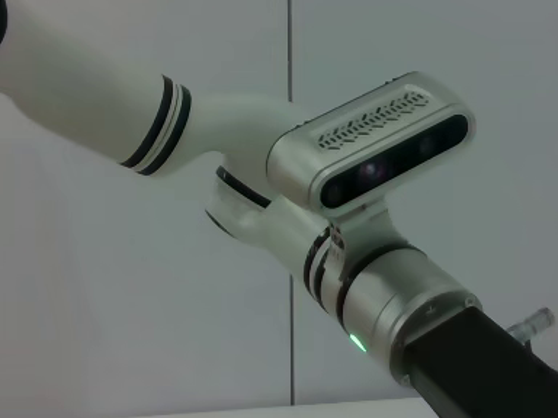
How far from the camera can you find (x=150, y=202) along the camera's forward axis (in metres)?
0.761

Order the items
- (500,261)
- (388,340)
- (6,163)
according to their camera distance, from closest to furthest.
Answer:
(388,340)
(6,163)
(500,261)

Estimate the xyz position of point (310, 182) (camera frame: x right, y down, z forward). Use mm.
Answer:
(15, -13, 413)

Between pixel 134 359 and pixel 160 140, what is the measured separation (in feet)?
1.136

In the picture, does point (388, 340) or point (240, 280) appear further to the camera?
point (240, 280)

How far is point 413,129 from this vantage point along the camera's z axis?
1.392 feet

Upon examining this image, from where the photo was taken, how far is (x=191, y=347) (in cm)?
78.1

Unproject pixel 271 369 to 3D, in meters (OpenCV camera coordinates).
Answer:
(-0.007, 0.146, 0.798)

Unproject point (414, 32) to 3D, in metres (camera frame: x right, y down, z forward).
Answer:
(0.122, -0.159, 0.790)

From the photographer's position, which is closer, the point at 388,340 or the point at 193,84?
the point at 388,340

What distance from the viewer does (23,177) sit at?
29.12 inches

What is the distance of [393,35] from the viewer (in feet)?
2.580

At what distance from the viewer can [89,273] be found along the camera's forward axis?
75.7 cm

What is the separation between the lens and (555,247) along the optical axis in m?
0.843

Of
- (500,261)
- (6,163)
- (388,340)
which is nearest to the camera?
(388,340)

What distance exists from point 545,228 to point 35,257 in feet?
1.538

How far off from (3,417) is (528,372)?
0.514m

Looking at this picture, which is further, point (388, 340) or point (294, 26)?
point (294, 26)

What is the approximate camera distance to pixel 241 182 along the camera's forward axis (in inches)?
20.85

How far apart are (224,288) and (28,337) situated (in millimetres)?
168

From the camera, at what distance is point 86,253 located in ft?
2.478

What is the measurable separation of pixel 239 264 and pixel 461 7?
30.7 cm

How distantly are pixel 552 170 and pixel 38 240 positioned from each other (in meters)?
0.474
